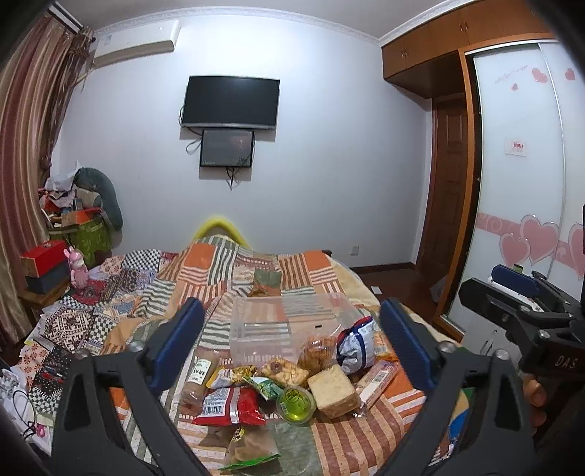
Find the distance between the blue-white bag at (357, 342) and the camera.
32.2 cm

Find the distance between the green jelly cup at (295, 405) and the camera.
24.2 cm

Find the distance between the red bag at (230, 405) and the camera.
21.9 cm

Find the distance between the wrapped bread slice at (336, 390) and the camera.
25.5 cm

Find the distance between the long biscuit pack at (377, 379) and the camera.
28.6 cm

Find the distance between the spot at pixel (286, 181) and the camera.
180.0 cm

